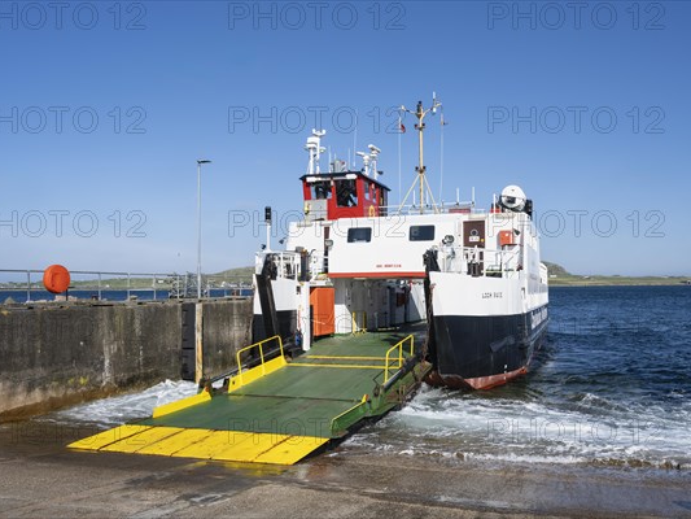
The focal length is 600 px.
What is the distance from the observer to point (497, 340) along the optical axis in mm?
15500

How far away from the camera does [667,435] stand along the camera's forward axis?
40.1 feet

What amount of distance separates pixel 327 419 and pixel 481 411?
492 centimetres

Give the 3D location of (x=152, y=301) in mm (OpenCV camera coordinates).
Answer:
(-5638, 1231, 17657)

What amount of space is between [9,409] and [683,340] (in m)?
35.6

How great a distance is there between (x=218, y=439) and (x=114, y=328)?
6748 millimetres

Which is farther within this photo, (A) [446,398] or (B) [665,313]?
(B) [665,313]

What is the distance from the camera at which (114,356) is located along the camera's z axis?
15198mm

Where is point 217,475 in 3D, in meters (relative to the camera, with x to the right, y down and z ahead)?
(-1.74, 2.93, 8.19)

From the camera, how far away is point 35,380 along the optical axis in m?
12.8

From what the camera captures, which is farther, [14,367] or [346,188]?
[346,188]

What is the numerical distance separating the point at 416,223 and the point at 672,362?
1519 cm

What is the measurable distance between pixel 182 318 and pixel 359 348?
5396mm

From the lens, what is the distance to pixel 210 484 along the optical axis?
775 cm

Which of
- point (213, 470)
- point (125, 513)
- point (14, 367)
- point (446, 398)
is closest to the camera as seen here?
point (125, 513)

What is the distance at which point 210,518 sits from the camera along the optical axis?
21.4ft

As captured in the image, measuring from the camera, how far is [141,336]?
1622 centimetres

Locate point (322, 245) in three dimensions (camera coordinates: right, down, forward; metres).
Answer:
(-0.73, -0.43, 18.97)

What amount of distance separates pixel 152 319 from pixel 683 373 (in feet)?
62.4

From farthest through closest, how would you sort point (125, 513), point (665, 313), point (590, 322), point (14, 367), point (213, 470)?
1. point (665, 313)
2. point (590, 322)
3. point (14, 367)
4. point (213, 470)
5. point (125, 513)

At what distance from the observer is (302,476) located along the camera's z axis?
27.6 ft

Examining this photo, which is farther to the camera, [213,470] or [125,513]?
[213,470]

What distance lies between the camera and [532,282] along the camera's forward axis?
68.5 feet
